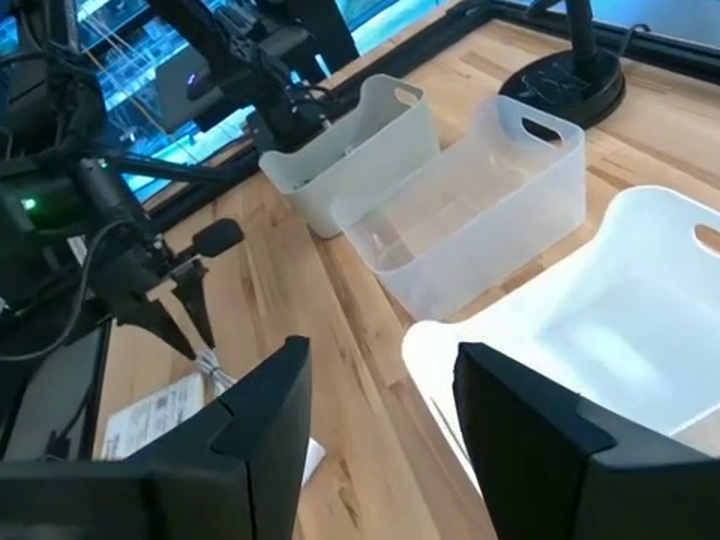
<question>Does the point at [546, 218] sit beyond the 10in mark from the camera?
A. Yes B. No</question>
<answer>A. Yes</answer>
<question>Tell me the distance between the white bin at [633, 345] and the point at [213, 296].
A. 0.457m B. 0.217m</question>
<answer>A. 0.457m</answer>
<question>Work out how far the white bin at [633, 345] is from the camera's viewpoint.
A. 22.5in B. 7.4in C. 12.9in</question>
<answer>C. 12.9in</answer>
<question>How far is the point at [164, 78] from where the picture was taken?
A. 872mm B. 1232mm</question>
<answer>B. 1232mm</answer>
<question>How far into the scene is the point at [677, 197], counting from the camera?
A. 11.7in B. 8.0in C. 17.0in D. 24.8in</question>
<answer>A. 11.7in</answer>
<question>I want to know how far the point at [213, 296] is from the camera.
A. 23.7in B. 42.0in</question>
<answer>A. 23.7in</answer>
